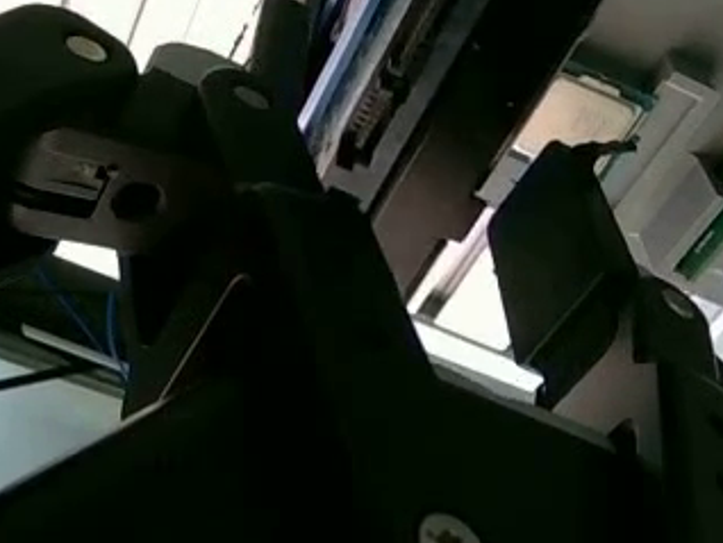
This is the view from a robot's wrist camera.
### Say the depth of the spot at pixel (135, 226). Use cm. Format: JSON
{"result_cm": 10.8}

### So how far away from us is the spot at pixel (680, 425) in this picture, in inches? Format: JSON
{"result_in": 3.6}

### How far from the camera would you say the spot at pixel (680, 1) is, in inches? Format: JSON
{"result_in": 10.2}

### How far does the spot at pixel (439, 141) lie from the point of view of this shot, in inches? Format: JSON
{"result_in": 5.0}

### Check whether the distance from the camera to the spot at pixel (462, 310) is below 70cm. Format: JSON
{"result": true}

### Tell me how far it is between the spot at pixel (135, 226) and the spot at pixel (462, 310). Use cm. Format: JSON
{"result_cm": 24.7}

